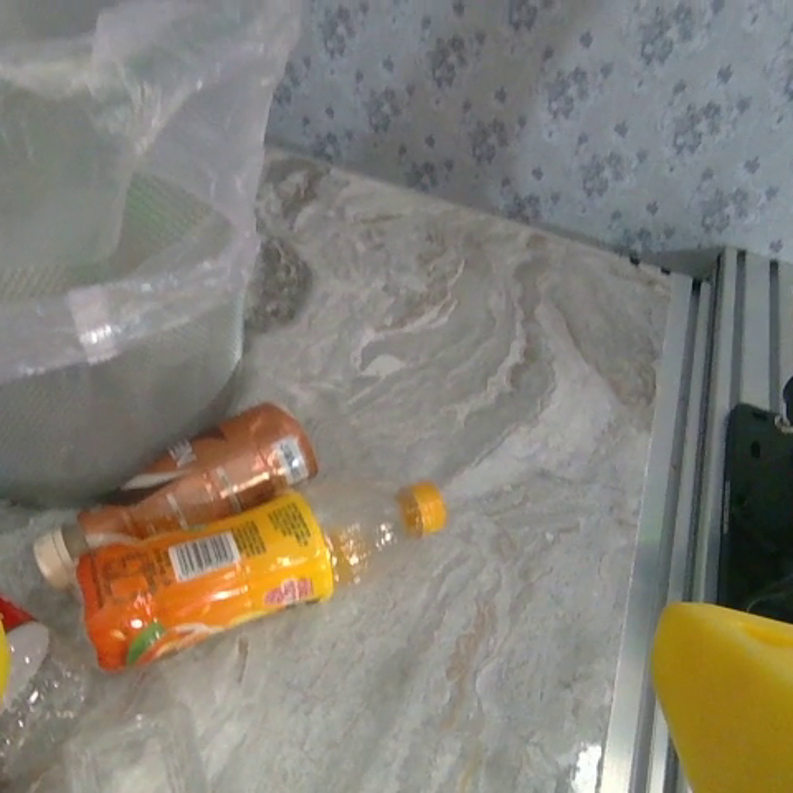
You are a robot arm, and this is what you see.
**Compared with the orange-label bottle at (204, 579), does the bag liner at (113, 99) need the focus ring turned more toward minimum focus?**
yes

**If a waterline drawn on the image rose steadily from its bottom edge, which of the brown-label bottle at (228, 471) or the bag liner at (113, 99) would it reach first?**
the brown-label bottle

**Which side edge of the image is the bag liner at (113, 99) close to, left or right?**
left

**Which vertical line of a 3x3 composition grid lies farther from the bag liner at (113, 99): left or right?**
right

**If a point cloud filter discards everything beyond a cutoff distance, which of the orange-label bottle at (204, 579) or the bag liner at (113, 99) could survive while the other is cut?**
the bag liner

